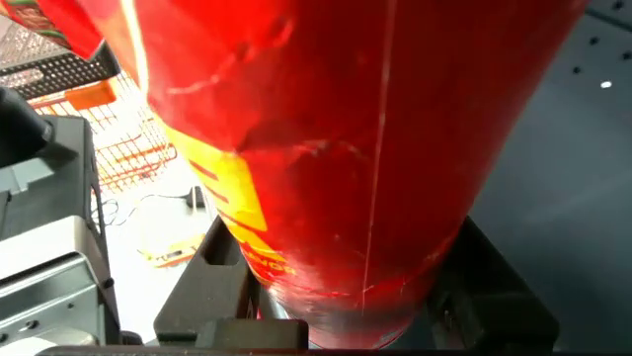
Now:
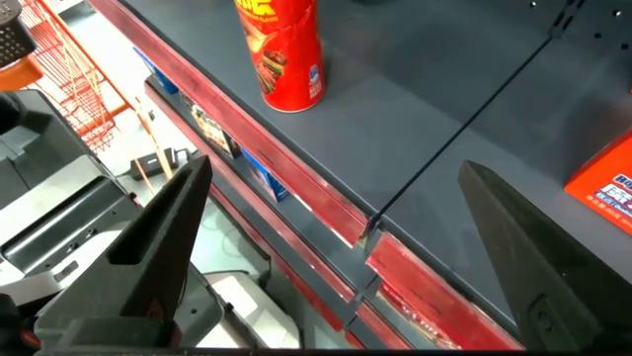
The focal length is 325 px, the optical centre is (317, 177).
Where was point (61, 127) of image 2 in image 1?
[77, 170]
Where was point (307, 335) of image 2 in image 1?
out of view
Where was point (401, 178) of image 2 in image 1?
out of view
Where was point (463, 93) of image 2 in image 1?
out of view
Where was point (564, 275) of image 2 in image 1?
on the gripper
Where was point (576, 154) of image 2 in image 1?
out of view
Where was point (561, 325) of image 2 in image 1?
on the gripper
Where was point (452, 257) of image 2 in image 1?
out of view
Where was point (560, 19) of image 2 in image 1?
out of view
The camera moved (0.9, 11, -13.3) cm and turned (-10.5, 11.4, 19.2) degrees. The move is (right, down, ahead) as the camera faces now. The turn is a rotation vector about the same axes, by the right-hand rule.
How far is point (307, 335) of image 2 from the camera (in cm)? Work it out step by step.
Match in image 1: out of view, so can't triangulate
Depth ≈ 115.1 cm
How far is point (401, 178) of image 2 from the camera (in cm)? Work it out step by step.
Match in image 1: out of view, so can't triangulate
Depth ≈ 28.0 cm
